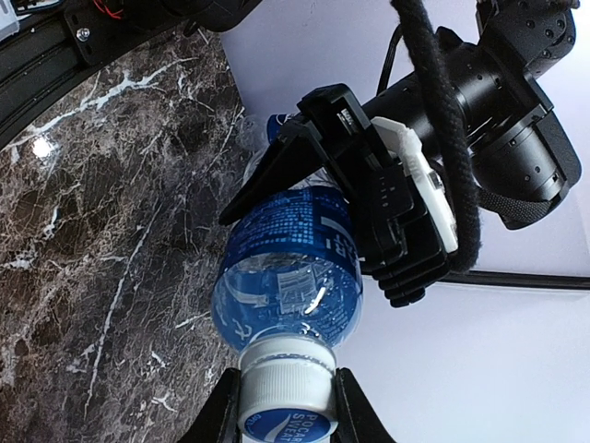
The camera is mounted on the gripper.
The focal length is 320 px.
Compare the depth of the spot at pixel x=97, y=62 and the spot at pixel x=27, y=151; which is closer to the camera? Answer in a sentence. Answer: Weighing the spot at pixel x=97, y=62 against the spot at pixel x=27, y=151 for camera distance, the nearer is the spot at pixel x=27, y=151.
Which is at less depth: the spot at pixel x=185, y=364 or the spot at pixel x=489, y=178? Answer in a sentence. Answer: In the depth comparison of the spot at pixel x=185, y=364 and the spot at pixel x=489, y=178, the closer one is the spot at pixel x=489, y=178.
Checking: how far is the spot at pixel x=392, y=12 from my camera right now? Answer in a sentence. Answer: The spot at pixel x=392, y=12 is at a depth of 38.1 cm.
What depth does the camera see the spot at pixel x=186, y=379 at? Answer in a sentence. Answer: From where the picture was taken, the spot at pixel x=186, y=379 is about 43.5 cm away.
What's the camera's distance to the spot at pixel x=33, y=292? Answer in a sentence. Answer: The spot at pixel x=33, y=292 is at a depth of 21.8 cm.
What's the as-the-crow-flies distance from the spot at pixel x=97, y=62 to the spot at pixel x=186, y=379? Answer in a sentence. Answer: The vector from the spot at pixel x=97, y=62 to the spot at pixel x=186, y=379 has a length of 44.7 cm.
